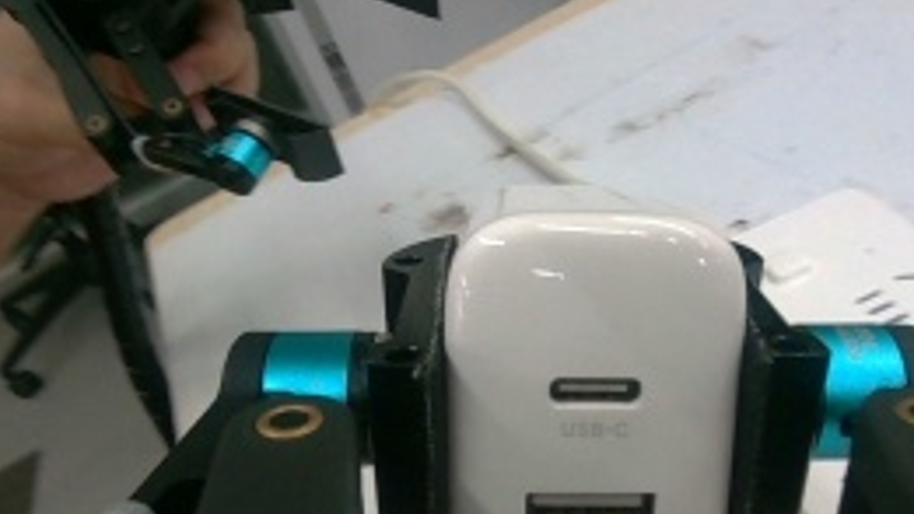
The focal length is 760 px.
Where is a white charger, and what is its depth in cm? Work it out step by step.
Position in the image: (593, 316)
Edge pixels: (453, 444), (730, 444)
Span in the image = 730 − 453 = 277 px
Real span ≈ 3.3 cm
Depth = focal length × real span / span in the image = 760 × 3.3 / 277 = 9.1 cm
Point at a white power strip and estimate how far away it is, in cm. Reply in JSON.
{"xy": [856, 267], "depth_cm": 23.7}
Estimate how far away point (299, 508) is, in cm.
6.4
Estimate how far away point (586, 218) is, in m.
0.085
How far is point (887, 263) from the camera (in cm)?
23.3
